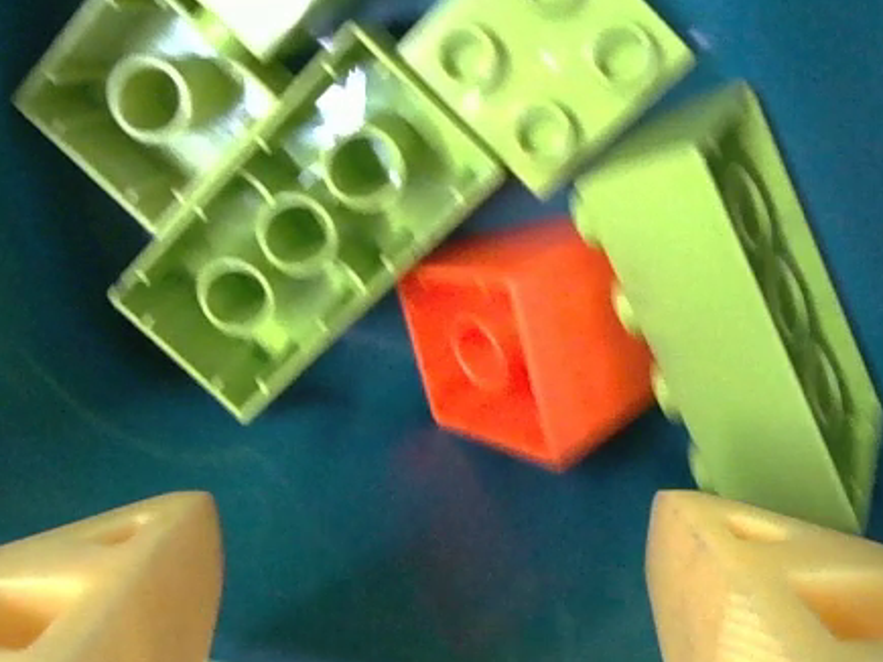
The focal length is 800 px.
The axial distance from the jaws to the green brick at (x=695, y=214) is 3 cm.
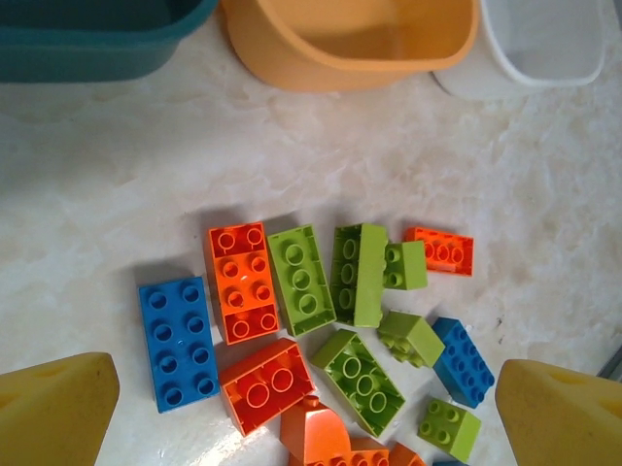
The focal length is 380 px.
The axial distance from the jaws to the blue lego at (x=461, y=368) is 14 cm.
